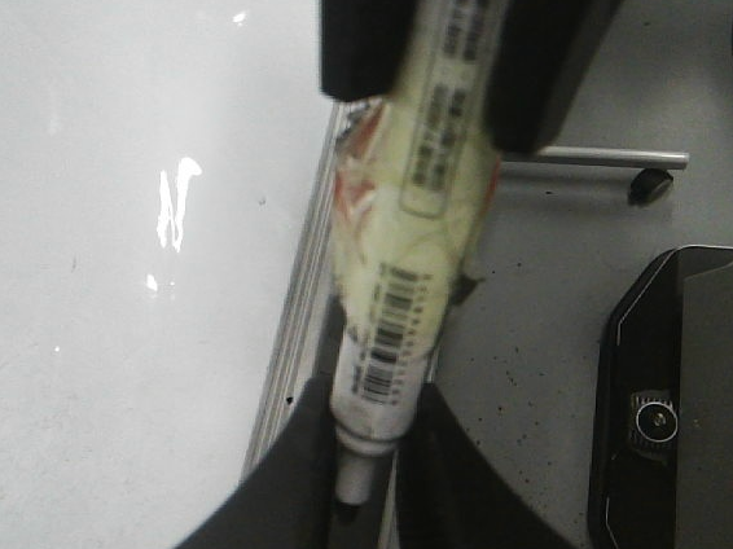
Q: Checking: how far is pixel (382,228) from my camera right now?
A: about 8.0 centimeters
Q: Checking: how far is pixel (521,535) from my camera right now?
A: about 7.1 centimeters
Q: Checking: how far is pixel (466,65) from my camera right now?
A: about 6.6 centimeters
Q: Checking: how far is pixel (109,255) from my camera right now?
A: about 22.1 centimeters
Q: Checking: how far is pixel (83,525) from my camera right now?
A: about 20.9 centimeters
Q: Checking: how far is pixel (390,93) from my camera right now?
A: about 7.2 centimeters
